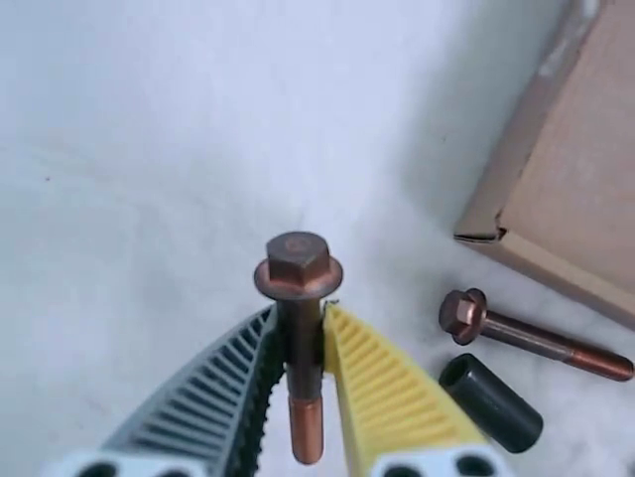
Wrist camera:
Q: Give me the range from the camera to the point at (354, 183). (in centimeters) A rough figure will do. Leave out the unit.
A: 18
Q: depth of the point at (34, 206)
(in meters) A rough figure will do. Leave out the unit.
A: 0.17
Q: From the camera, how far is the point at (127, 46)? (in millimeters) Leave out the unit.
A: 177
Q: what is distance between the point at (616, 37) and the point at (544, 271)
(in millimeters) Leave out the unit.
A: 119
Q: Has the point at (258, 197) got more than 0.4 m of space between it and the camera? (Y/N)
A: N.
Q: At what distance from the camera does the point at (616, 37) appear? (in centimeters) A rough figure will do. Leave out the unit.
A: 19
